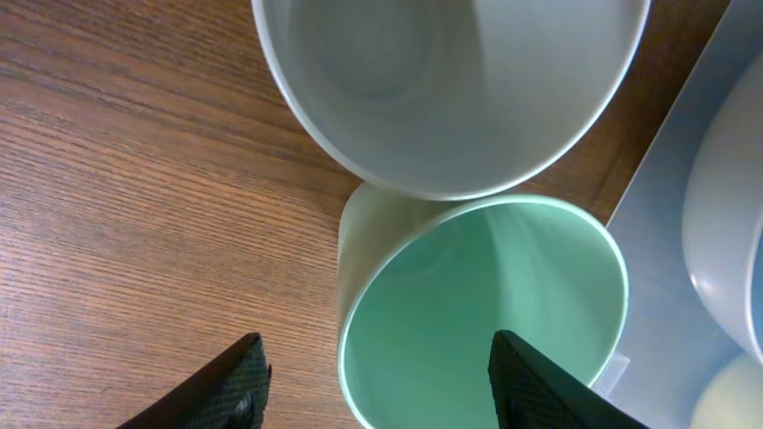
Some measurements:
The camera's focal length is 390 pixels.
Does the white bowl near (446, 91) appear on the right-hand side relative to the gripper?
[A] No
[B] Yes
B

Determine, in the wrist camera frame, whether the TCP must shift up or down to point straight at the white bowl near (446, 91).
[A] up
[B] down
A

Give me the depth of the white bowl near (446, 91).
[A] 50 mm
[B] 88 mm
[C] 273 mm
[D] 155 mm
D

